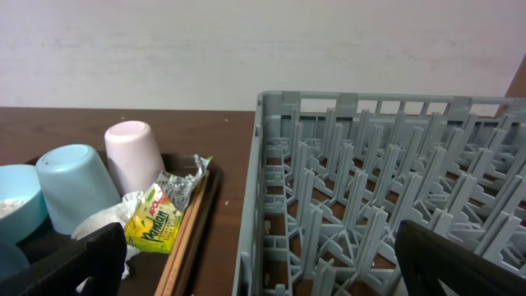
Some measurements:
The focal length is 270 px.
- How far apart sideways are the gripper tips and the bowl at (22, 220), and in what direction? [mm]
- 250 mm left
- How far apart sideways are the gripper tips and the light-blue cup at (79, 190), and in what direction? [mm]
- 194 mm left
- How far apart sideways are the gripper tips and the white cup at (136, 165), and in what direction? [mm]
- 159 mm left
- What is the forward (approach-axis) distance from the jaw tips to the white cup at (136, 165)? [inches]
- ~8.8 in
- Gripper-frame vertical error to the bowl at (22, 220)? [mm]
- 114 mm down
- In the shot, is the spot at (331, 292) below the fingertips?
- yes
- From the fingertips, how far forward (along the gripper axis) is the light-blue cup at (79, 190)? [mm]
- ~164 mm
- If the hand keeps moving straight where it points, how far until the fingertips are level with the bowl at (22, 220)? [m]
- ~0.146 m
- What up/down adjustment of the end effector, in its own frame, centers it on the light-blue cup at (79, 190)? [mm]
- 88 mm down
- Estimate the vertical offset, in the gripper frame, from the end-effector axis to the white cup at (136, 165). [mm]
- 90 mm down
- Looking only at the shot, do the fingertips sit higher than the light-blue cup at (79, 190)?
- no
